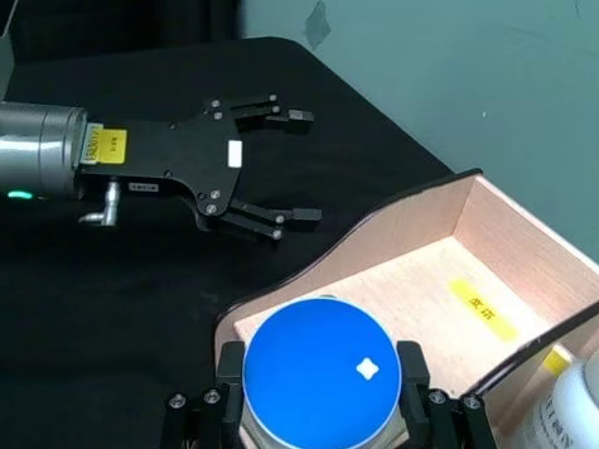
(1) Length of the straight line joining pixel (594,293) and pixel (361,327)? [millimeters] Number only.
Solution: 185
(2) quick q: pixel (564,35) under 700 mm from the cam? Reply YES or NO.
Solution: YES.
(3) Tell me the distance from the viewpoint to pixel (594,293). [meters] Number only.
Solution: 0.272
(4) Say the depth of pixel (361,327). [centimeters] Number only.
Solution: 15.5
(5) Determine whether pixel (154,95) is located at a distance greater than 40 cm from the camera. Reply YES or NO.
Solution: YES.
